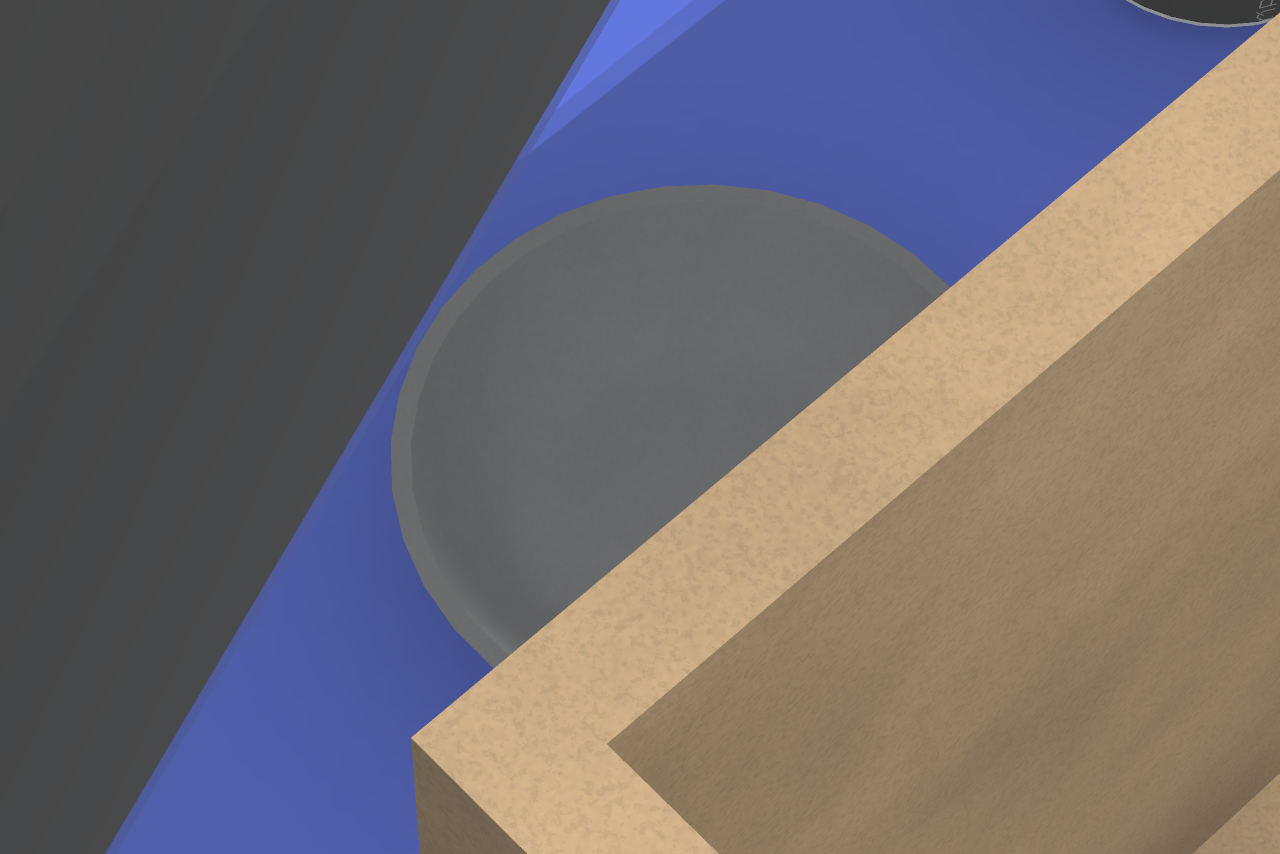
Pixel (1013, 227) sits 67.6 cm from the camera.
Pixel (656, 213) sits 65.3 cm from the camera.
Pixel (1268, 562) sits 53.2 cm from the camera.
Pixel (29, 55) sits 97.3 cm from the camera.
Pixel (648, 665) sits 39.5 cm from the camera.
